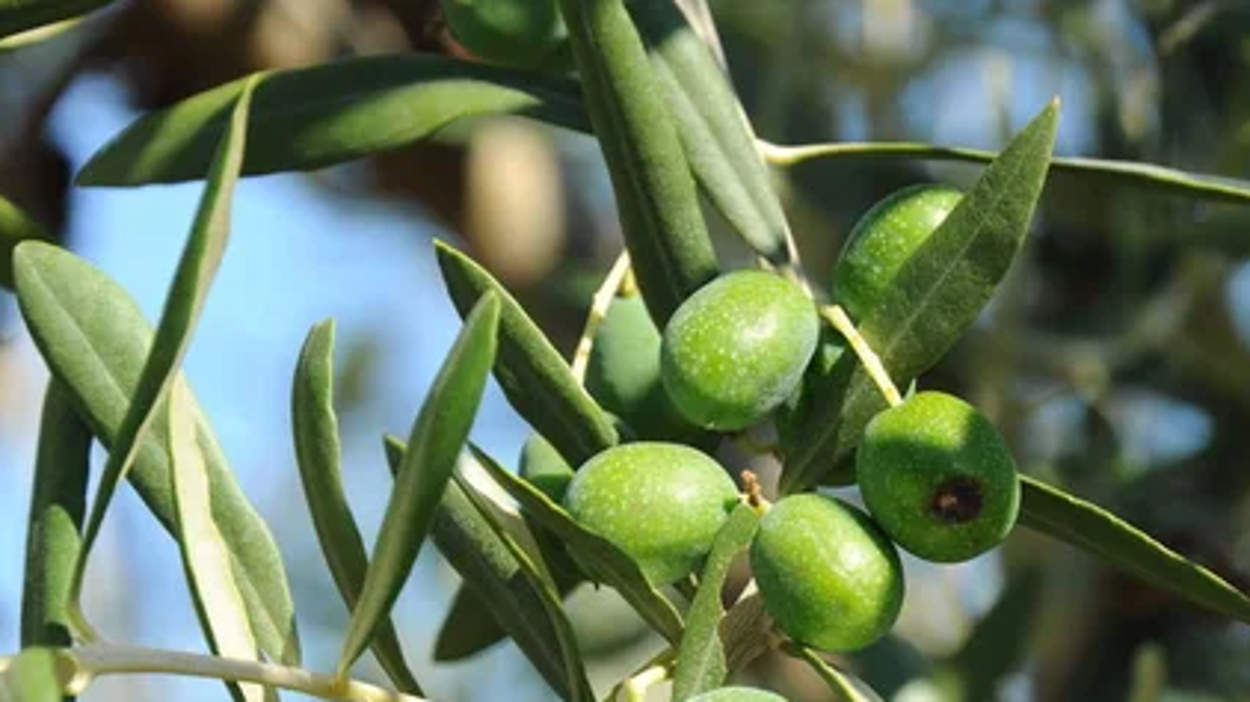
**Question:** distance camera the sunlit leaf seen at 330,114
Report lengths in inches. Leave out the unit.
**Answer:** 14.6

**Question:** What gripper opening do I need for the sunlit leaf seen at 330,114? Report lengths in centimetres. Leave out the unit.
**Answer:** 1.2

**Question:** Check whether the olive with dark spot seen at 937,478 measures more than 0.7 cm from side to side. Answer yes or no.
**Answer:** Yes.

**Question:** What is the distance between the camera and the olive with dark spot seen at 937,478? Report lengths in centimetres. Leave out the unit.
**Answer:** 30.8

